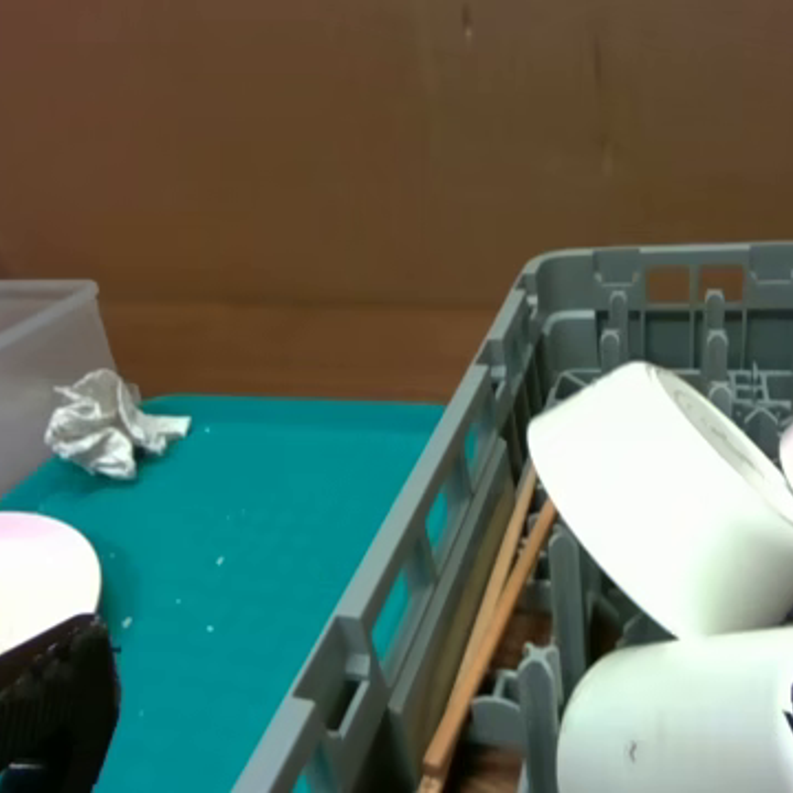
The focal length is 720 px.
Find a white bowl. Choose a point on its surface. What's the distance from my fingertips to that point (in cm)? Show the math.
Where the fingertips would meet: pixel (452, 656), depth ≈ 9.5 cm
White bowl: pixel (688, 518), depth ≈ 22.3 cm
Forward = object depth - fingertip depth = 22.3 - 9.5 = 12.8 cm
Right of the fingertips ≈ 7.3 cm
Down from the fingertips ≈ 0.4 cm
Straight-line distance = √(forward² + right² + down²) = √(12.8² + 7.3² + 0.4²) = 14.7 cm
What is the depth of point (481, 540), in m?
0.314
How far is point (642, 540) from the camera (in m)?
0.224
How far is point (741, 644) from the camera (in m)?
0.181
